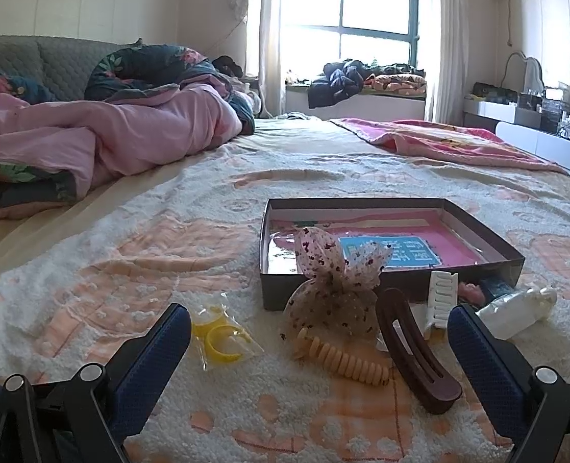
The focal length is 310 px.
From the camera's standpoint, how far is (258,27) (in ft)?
7.828

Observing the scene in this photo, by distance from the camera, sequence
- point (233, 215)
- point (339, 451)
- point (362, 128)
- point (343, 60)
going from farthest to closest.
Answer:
point (343, 60) > point (362, 128) > point (233, 215) > point (339, 451)

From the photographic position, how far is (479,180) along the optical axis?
2.334ft

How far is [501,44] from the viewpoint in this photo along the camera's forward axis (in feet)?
7.391

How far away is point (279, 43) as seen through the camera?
246.6cm

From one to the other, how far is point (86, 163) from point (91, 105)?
15.7 centimetres

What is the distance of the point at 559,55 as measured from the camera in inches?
58.87

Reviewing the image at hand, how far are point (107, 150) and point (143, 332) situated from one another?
0.623 metres

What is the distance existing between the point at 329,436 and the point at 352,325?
3.88 inches

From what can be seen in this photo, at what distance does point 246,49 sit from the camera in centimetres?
253.2

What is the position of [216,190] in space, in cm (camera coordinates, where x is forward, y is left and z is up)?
(65.0, 14.5, 8.6)

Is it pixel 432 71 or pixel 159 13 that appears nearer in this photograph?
pixel 159 13

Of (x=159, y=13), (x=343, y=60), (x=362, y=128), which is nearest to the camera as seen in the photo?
(x=362, y=128)

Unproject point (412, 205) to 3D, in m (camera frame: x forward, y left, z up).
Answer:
(0.491, -0.211, 0.043)

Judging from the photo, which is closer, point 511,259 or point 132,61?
point 511,259

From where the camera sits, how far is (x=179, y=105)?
87.9 centimetres

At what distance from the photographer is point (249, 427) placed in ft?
0.600

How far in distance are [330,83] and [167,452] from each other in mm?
3052

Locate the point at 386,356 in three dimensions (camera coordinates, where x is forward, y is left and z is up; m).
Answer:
(0.232, -0.080, -0.102)

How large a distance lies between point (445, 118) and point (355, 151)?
228.7 cm

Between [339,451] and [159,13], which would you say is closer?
[339,451]

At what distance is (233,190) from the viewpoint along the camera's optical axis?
654mm

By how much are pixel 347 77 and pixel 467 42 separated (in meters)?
1.329
